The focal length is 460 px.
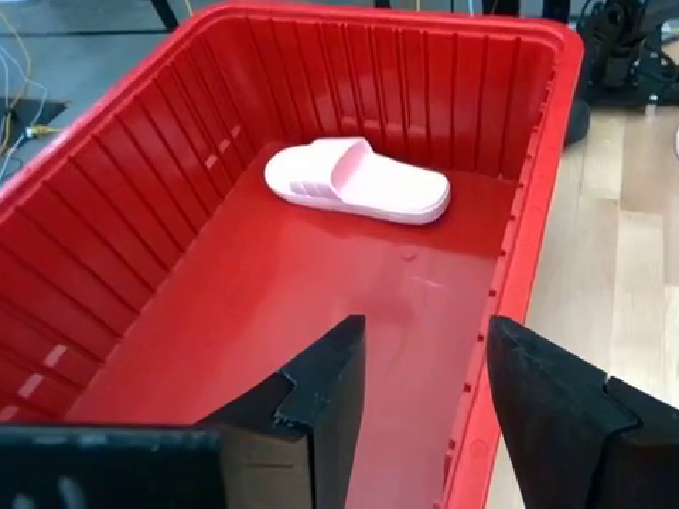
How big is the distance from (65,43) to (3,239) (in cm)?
415.3

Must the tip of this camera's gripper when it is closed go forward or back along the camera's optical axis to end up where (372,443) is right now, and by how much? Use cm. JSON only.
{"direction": "forward", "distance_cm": 31.6}

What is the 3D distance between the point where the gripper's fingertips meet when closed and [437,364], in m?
0.37

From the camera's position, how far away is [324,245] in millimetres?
585

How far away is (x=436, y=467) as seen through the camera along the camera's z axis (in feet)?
1.31

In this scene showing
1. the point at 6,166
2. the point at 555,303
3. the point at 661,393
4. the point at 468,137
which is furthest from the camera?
the point at 6,166

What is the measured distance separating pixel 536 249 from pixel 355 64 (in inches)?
14.53

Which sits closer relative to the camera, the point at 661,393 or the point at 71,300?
the point at 661,393

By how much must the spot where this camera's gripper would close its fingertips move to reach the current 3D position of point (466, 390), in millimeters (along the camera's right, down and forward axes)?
(51, 56, 140)

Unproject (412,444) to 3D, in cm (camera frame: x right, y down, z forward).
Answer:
(6.8, 17.6, 41.5)

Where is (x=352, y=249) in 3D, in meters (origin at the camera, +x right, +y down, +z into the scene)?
(0.018, -0.006, 0.571)

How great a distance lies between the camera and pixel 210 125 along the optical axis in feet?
2.01

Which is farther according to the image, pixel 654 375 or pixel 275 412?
pixel 654 375

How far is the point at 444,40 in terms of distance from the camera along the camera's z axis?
480 millimetres

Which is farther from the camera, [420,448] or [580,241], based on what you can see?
[580,241]

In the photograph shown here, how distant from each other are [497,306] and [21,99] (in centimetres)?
390.5

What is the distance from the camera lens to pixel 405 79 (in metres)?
0.54

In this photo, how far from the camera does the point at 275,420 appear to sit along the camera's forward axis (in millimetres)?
60

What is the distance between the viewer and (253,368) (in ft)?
1.64

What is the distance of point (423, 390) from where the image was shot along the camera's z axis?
444mm

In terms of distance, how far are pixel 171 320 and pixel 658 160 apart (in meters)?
0.64

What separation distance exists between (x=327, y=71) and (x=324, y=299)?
285 millimetres

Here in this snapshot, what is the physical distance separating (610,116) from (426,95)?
294 millimetres

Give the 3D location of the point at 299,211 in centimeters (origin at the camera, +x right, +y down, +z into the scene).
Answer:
(-5.3, -5.8, 63.0)

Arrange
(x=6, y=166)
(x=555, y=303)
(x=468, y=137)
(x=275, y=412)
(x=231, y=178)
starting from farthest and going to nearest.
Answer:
1. (x=6, y=166)
2. (x=231, y=178)
3. (x=468, y=137)
4. (x=555, y=303)
5. (x=275, y=412)

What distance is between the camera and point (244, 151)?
68.3 cm

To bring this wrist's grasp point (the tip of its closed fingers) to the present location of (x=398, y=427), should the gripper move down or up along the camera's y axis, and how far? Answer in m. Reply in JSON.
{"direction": "down", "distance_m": 0.144}
